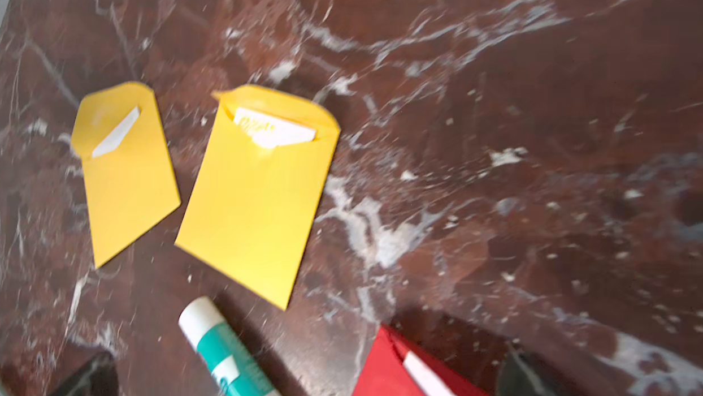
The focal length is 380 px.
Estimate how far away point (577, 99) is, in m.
0.18
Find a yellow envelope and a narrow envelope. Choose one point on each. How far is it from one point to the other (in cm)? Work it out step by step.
Yellow envelope: pixel (120, 143), depth ≈ 35.7 cm
Narrow envelope: pixel (247, 222), depth ≈ 26.6 cm
Difference in the image plane ≈ 14.2 cm
Depth difference = 35.7 − 26.6 = 9.1 cm
Distance = √(difference in the image plane² + depth difference²) = √(14.2² + 9.1²) = 16.9 cm
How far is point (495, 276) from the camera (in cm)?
18.7
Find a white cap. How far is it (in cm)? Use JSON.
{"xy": [199, 318], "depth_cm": 24.7}
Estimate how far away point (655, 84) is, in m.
0.17
